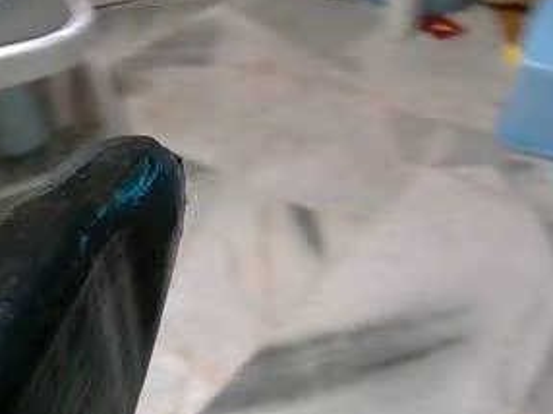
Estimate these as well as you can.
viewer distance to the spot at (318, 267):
1.15 meters
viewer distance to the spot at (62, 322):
0.07 meters
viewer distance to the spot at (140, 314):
0.09 meters
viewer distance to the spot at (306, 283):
1.12 meters
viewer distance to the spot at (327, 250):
1.17 meters
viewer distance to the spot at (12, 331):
0.06 meters
